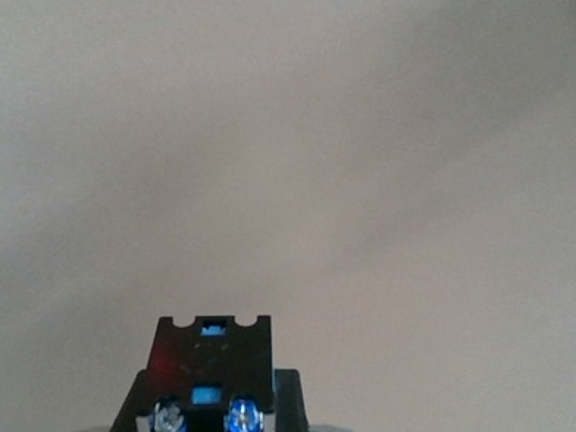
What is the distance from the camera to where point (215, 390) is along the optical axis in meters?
0.120

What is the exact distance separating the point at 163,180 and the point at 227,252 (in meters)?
0.049

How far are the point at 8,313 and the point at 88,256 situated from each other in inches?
2.07

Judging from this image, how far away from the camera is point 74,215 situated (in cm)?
26.4

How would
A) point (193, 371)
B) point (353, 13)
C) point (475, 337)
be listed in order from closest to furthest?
point (193, 371) < point (353, 13) < point (475, 337)

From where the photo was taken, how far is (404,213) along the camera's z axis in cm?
29.1

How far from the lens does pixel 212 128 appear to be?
25.8 cm

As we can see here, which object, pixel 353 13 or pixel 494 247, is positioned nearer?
pixel 353 13

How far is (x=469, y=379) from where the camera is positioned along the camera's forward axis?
339 mm

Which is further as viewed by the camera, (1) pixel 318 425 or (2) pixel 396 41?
(1) pixel 318 425

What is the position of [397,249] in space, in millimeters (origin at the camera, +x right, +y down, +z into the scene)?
(56, 17, 298)

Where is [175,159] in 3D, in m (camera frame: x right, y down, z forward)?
(-0.052, -0.026, 0.261)

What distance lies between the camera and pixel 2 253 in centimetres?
26.6

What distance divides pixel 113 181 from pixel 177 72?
59 mm

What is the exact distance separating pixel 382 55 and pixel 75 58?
13.6 cm

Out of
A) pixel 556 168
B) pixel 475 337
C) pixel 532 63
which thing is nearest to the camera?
pixel 532 63

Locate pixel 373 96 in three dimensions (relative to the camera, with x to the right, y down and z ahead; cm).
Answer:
(4.0, -5.6, 26.4)

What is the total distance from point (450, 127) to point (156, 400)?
206 mm

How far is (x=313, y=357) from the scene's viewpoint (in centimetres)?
31.6

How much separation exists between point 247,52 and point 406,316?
0.541ft

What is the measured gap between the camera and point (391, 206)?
0.288 meters

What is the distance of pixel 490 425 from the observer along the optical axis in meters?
0.356
